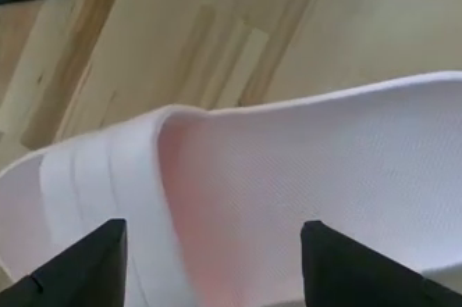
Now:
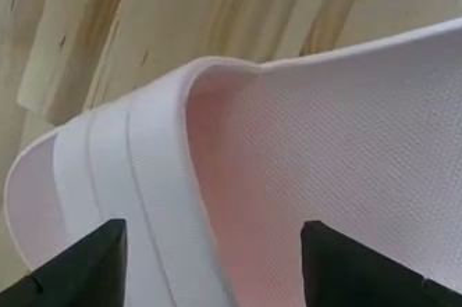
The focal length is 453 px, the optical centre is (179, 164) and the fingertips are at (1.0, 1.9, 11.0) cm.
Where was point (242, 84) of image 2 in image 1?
[197, 125]
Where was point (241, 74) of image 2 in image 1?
[196, 118]
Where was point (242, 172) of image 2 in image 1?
[192, 193]
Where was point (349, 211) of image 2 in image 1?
[282, 223]
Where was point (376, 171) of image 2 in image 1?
[299, 192]
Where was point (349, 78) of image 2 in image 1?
[273, 124]
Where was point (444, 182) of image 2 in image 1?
[348, 202]
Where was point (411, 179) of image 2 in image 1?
[324, 200]
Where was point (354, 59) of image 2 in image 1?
[282, 111]
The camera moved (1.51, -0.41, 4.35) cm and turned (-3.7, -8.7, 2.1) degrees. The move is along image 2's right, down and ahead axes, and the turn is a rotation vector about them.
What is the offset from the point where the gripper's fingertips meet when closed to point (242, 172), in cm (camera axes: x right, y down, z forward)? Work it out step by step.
Same point in image 1: (192, 193)
Lens distortion: small
Without the rotation = (192, 193) rotated by (3.7, 8.7, -2.1) degrees = (262, 162)
Parallax in x = 262 − 242 = 20 px
Pixels from centre = 262 − 179 = 83 px
Depth = (focal length × move right − pixels from centre × move ahead) ÷ parallax = (453 × 1.51 − 83 × 4.35) ÷ 20 = (684.03 − 361.05) ÷ 20 = 322.98 ÷ 20 = 16.1 cm
Right of the camera = (x − centre x) × depth ÷ focal length = (242 − 179) × 16.1 ÷ 453 = 2.2 cm
Down from the camera = (y − centre y) × depth ÷ focal length = (172 − 164) × 16.1 ÷ 453 = 0.3 cm
Offset = (right, down, depth) − fingertips = (2.2, 0.3, 16.1) − (1.0, 1.9, 11.0) = (1.2, -1.6, 5.1) cm
Between the fingers? no
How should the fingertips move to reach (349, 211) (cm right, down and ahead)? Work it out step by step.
Same point in image 1: (282, 223)
Lens distortion: small
Without the rotation = (282, 223) rotated by (3.7, 8.7, -2.1) degrees = (358, 190)
Parallax in y = 190 − 211 = -21 px
Pixels from centre = 190 − 164 = 26 px
Depth = (focal length × move down − pixels from centre × move ahead) ÷ parallax = (453 × (-0.41) − 26 × 4.35) ÷ (-21) = (-185.73 − 113.1) ÷ (-21) = -298.83 ÷ (-21) = 14.2 cm
Right of the camera = (x − centre x) × depth ÷ focal length = (349 − 179) × 14.2 ÷ 453 = 5.3 cm
Down from the camera = (y − centre y) × depth ÷ focal length = (211 − 164) × 14.2 ÷ 453 = 1.5 cm
Offset = (right, down, depth) − fingertips = (5.3, 1.5, 14.2) − (1.0, 1.9, 11.0) = (4.3, -0.4, 3.2) cm
Between the fingers? no
